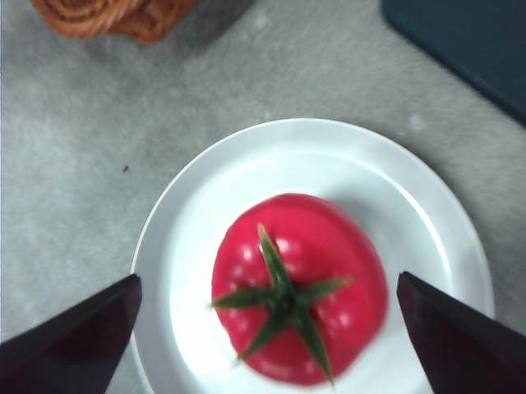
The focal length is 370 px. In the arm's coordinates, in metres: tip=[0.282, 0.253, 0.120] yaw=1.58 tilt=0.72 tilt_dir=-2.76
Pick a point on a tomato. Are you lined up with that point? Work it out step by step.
Tomato: pixel (297, 287)
Where the gripper would land if lowered vertically: (286, 287)
Gap right in the image ~ 0.004 m
Gap up in the image ~ 0.001 m
Image right, in the arm's axes = (cos(yaw), sin(yaw)) = (cos(1.58), sin(1.58)) = (-0.009, 1.000)
Image up, in the arm's axes = (-sin(yaw), cos(yaw)) = (-1.000, -0.009)
Move = gap right * image right + gap up * image up = 0.004 * (-0.009, 1.000) + 0.001 * (-1.000, -0.009) = (-0.001, 0.004) m
Target = tip + move = (0.282, 0.253) + (-0.001, 0.004) = (0.281, 0.257) m
Length of the move = sqrt((-0.001)**2 + 0.004**2) = 0.004 m
Lined up (within 0.02 m)? 0.004 < 0.02, so yes
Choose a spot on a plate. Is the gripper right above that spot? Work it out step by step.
Plate: pixel (271, 156)
Where the gripper would land if lowered vertically: (286, 287)
Gap right in the image ~ -0.023 m
Gap up in the image ~ 0.079 m
Image right, in the arm's axes = (cos(yaw), sin(yaw)) = (cos(1.58), sin(1.58)) = (-0.009, 1.000)
Image up, in the arm's axes = (-sin(yaw), cos(yaw)) = (-1.000, -0.009)
Move = gap right * image right + gap up * image up = -0.023 * (-0.009, 1.000) + 0.079 * (-1.000, -0.009) = (-0.079, -0.024) m
Target = tip + move = (0.282, 0.253) + (-0.079, -0.024) = (0.203, 0.229) m
Length of the move = sqrt((-0.079)**2 + (-0.024)**2) = 0.083 m
Lined up (within 0.02 m)? 0.083 >= 0.02, so no
